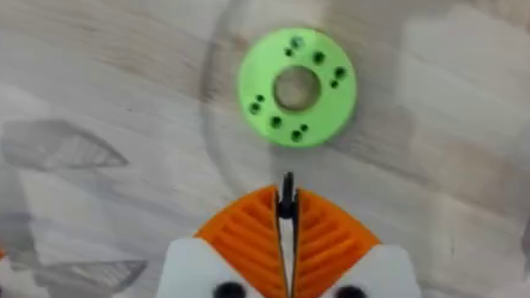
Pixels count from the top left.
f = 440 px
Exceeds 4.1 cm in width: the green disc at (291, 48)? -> yes
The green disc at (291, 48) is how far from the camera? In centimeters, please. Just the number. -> 31.3
